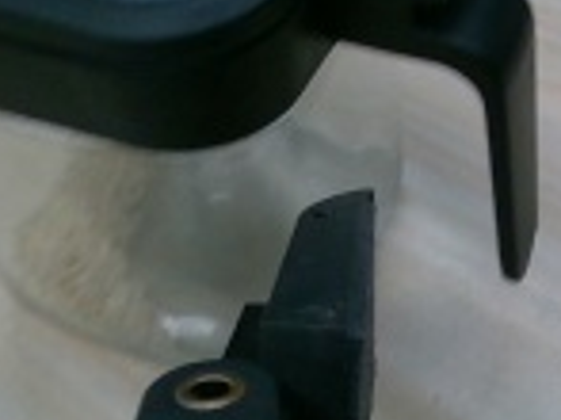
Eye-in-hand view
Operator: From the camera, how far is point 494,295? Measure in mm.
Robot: Roughly 169 millimeters from the viewpoint.
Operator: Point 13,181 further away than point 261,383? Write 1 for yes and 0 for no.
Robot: 1
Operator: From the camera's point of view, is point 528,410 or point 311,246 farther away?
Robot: Probably point 528,410.
